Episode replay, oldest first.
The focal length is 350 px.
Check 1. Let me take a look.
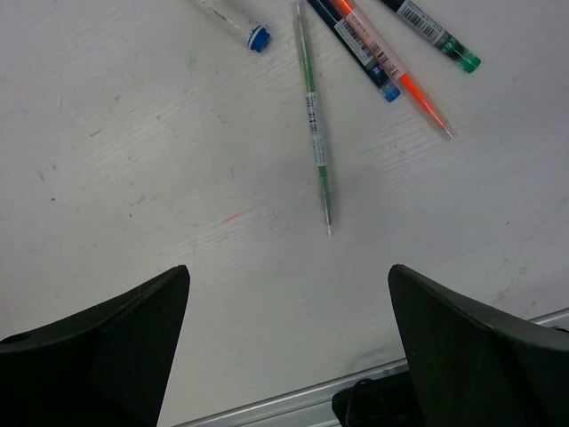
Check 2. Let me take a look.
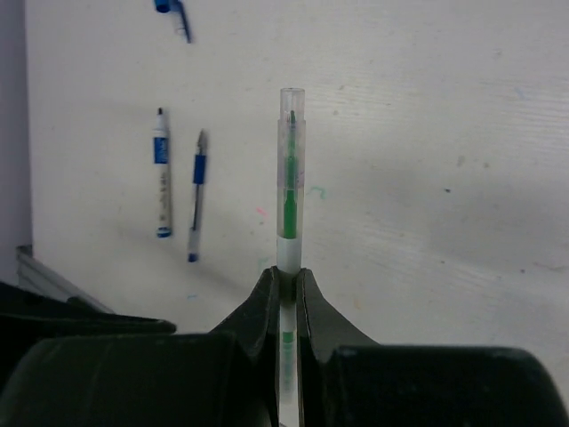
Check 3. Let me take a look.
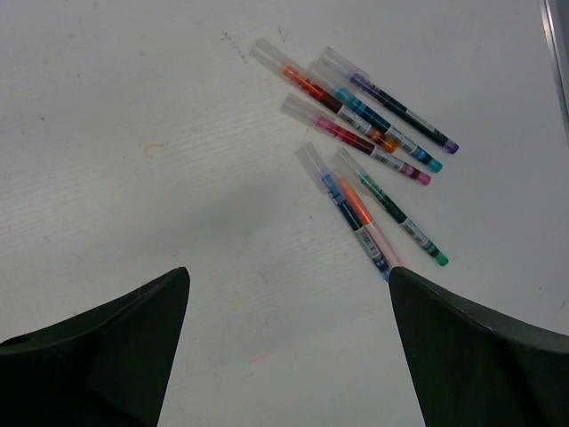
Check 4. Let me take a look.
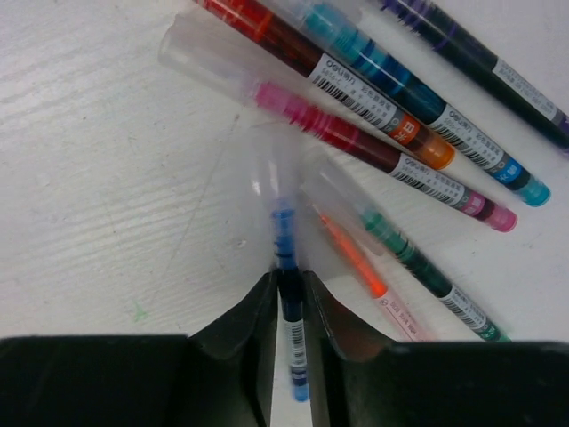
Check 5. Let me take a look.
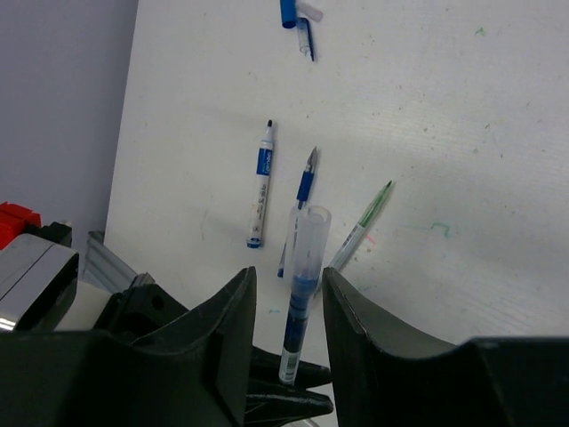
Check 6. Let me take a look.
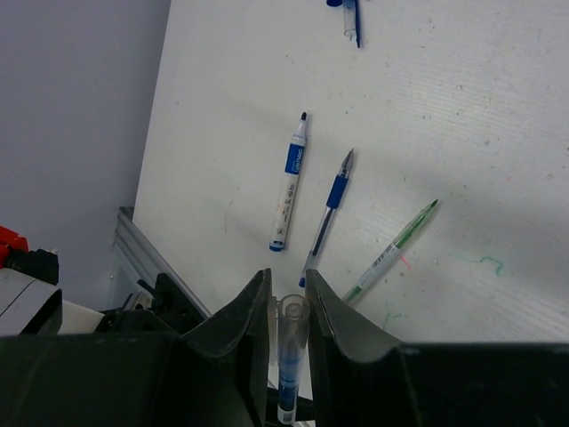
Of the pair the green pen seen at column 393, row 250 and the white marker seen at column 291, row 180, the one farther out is the white marker.
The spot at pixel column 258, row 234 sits 0.388 metres from the camera.
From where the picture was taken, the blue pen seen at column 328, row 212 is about 0.314 metres away.
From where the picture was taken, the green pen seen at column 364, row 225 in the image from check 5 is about 0.310 metres away.
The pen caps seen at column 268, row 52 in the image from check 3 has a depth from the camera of 0.275 metres.
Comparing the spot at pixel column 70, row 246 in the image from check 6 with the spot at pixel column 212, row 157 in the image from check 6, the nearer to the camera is the spot at pixel column 212, row 157 in the image from check 6.
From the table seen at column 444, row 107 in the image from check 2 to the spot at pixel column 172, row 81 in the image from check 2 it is 0.271 metres.
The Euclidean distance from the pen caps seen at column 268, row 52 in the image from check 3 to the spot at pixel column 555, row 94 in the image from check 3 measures 0.261 metres.
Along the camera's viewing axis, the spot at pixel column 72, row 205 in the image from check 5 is 0.606 metres out.
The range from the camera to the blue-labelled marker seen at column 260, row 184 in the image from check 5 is 0.373 metres.
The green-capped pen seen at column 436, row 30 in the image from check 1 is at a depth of 0.202 metres.
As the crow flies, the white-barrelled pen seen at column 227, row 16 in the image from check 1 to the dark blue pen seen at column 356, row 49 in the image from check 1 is 0.084 metres.
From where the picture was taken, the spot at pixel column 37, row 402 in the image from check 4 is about 0.030 metres away.
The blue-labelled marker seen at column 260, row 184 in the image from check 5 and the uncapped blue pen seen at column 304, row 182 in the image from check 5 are 0.055 metres apart.
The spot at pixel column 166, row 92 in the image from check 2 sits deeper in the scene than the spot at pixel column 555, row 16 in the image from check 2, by 0.178 metres.
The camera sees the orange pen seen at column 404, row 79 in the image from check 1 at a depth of 0.216 metres.
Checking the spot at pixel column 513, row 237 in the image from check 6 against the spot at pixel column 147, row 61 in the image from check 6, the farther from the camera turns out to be the spot at pixel column 147, row 61 in the image from check 6.
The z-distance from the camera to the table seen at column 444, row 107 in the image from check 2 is 0.225 metres.
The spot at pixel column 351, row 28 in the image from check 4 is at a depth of 0.101 metres.
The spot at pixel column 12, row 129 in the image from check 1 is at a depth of 0.262 metres.
